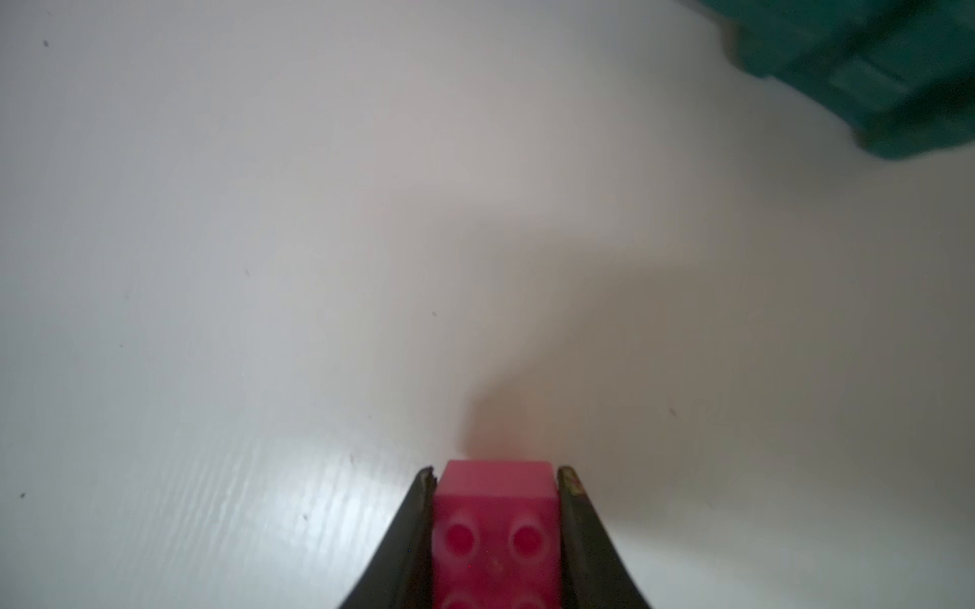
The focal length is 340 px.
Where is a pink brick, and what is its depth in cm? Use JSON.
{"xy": [495, 500], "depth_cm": 7.4}
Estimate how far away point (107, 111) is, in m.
0.115
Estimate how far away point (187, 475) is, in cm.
11.1
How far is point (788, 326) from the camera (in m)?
0.114
